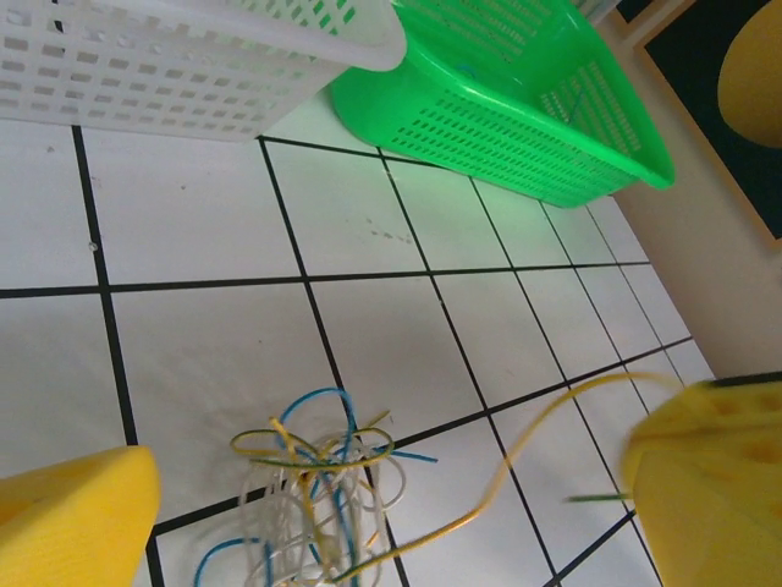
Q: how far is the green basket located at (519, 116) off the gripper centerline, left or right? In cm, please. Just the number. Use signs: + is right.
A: 8.2
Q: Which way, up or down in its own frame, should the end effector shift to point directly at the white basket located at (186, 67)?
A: up
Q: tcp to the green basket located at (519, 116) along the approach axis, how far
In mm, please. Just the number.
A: 262
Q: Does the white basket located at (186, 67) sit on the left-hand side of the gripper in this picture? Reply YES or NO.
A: YES
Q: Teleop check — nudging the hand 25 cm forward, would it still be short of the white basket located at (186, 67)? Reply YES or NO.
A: NO
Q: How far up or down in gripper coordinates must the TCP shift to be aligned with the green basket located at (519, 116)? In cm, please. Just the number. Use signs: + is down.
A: -3.8
